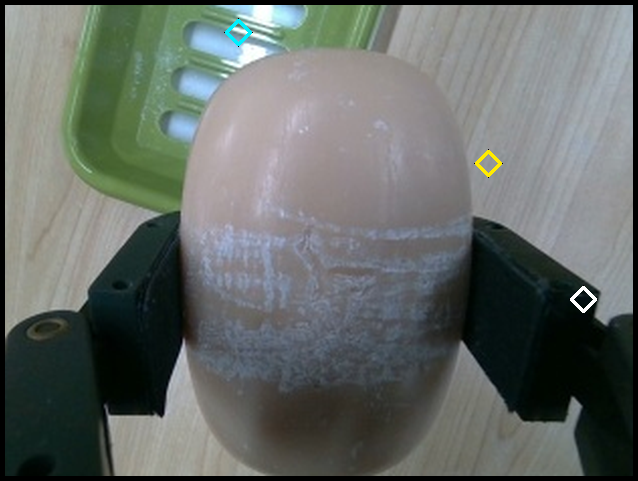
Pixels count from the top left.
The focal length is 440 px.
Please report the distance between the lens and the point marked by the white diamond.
Approx. 68 mm
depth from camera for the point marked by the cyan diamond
Approx. 159 mm
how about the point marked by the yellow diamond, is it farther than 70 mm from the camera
Yes
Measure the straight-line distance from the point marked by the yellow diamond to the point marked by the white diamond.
Approx. 119 mm
